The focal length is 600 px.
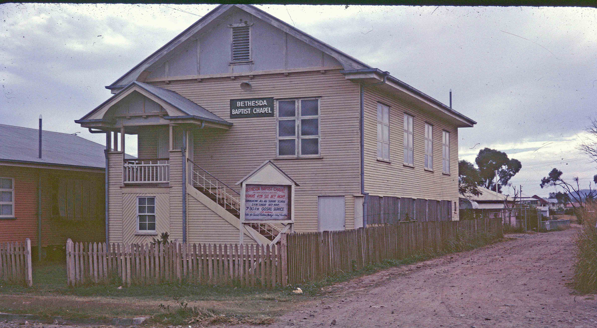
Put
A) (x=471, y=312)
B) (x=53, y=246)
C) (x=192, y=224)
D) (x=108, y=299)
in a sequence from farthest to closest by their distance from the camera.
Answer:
(x=53, y=246) → (x=192, y=224) → (x=108, y=299) → (x=471, y=312)

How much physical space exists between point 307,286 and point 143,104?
10697 millimetres

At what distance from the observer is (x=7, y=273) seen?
1602 centimetres

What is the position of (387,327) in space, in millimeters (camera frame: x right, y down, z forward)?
(1373, 2522, 9195)

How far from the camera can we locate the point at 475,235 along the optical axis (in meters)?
28.0

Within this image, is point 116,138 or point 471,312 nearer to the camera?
point 471,312

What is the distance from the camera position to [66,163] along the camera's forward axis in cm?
2508

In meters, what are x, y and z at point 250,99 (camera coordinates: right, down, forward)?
(-1.86, -2.48, 22.97)

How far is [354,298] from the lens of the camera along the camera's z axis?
12.5m

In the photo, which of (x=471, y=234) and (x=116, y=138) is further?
(x=471, y=234)

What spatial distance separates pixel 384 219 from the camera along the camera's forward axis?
24.0 metres

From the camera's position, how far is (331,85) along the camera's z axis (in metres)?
22.0

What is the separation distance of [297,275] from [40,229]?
14.4 meters

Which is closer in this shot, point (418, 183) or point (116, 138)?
point (116, 138)

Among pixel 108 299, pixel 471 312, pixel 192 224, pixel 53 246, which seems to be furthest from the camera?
pixel 53 246

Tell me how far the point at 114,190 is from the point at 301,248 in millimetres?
10498

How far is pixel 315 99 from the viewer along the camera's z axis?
73.1 ft

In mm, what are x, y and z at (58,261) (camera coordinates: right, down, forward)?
(-9913, 4041, 24609)

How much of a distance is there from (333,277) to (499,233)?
20202mm

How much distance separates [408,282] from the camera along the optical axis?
15.1 metres

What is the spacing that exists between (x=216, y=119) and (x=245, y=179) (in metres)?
7.19

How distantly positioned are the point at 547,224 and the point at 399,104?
2772cm

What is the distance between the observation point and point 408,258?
2091 centimetres
